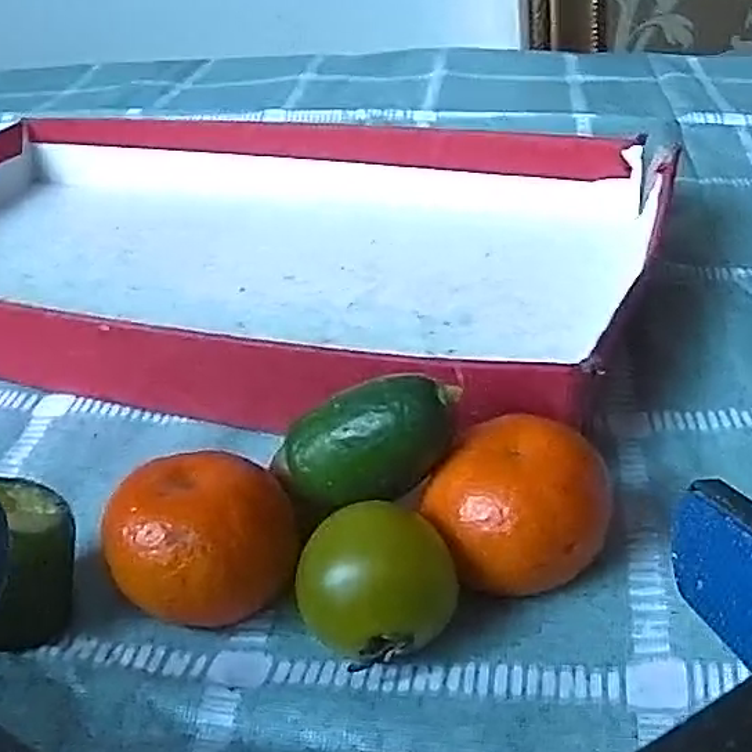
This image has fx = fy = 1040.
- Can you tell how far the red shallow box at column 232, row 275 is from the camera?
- Roughly 0.409 metres from the viewpoint.
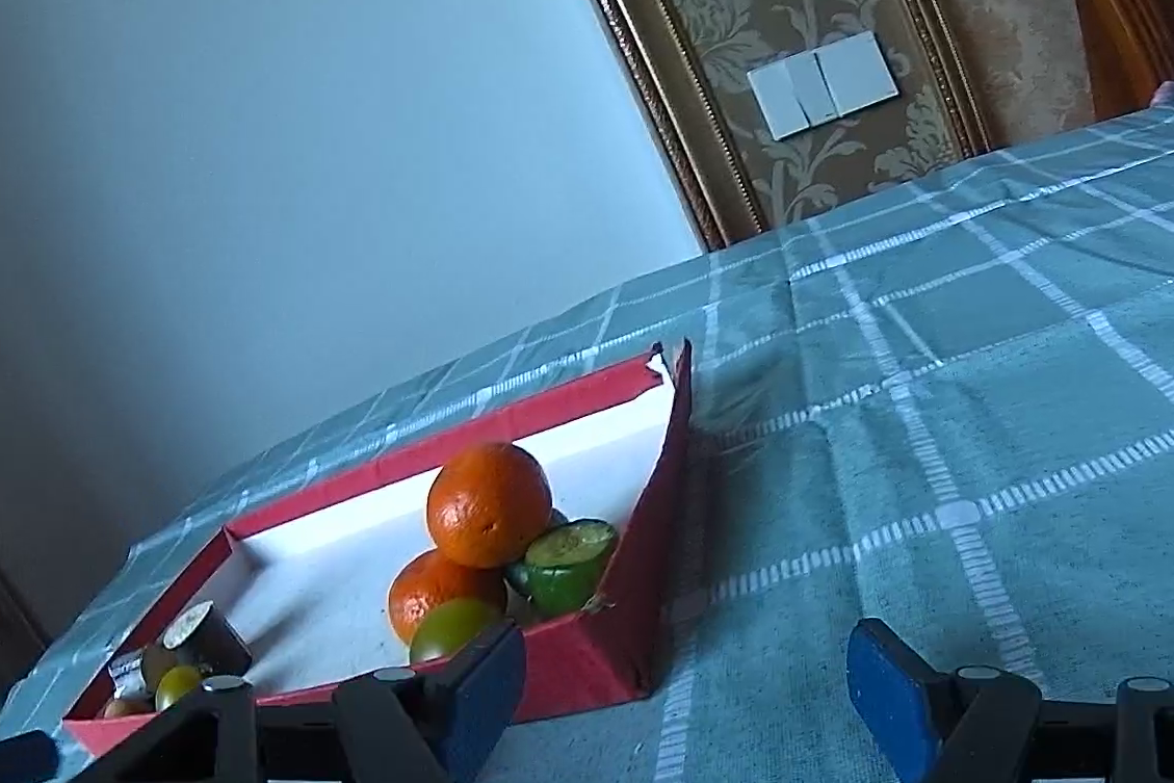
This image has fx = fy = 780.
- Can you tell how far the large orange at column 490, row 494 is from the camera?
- Roughly 0.250 metres from the viewpoint.
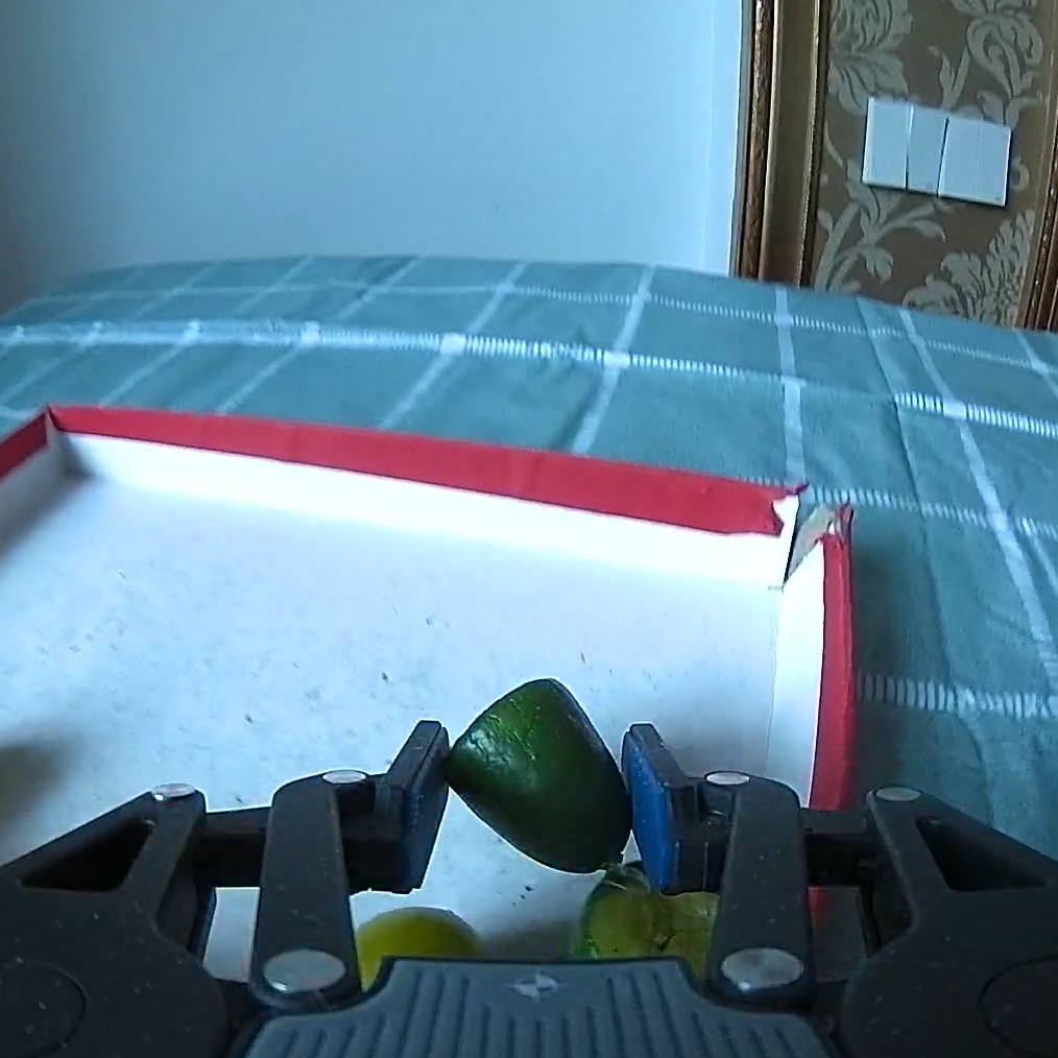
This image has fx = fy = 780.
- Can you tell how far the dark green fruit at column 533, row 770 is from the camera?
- Roughly 0.124 metres from the viewpoint.
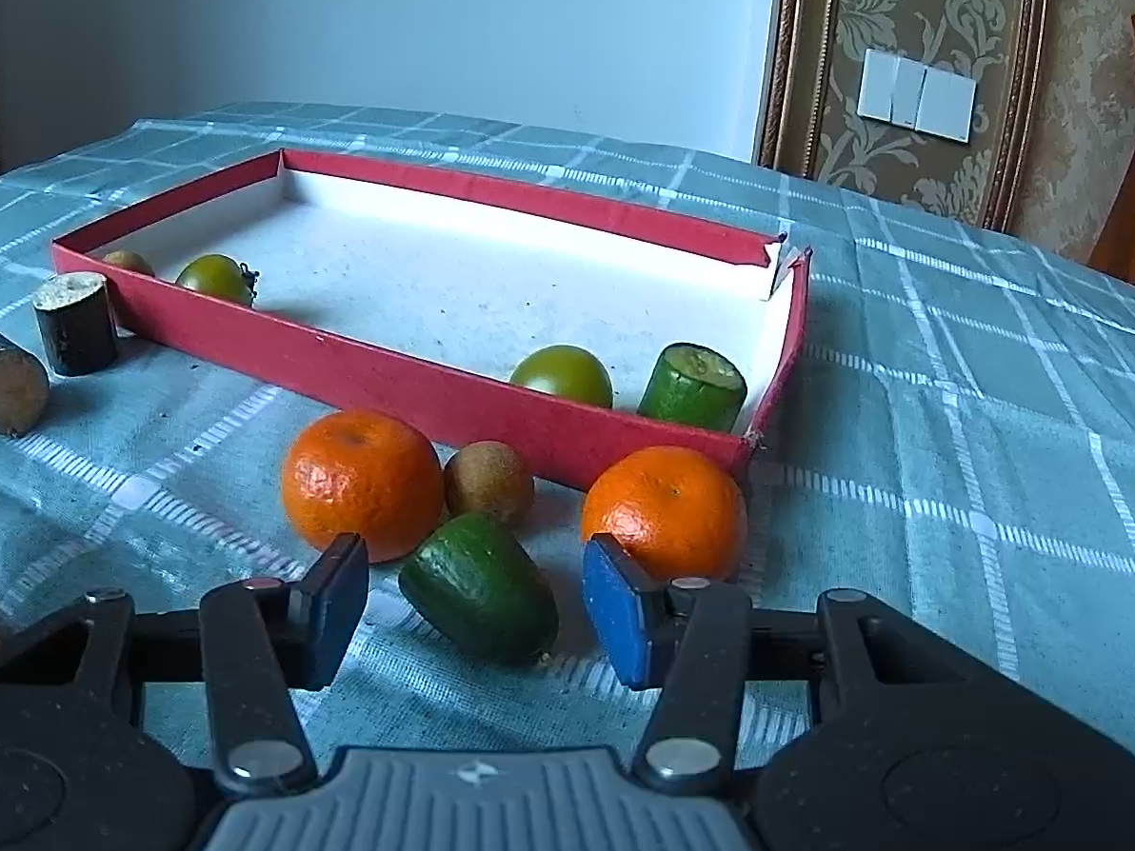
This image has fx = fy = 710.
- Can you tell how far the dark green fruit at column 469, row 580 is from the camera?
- Roughly 0.159 metres from the viewpoint.
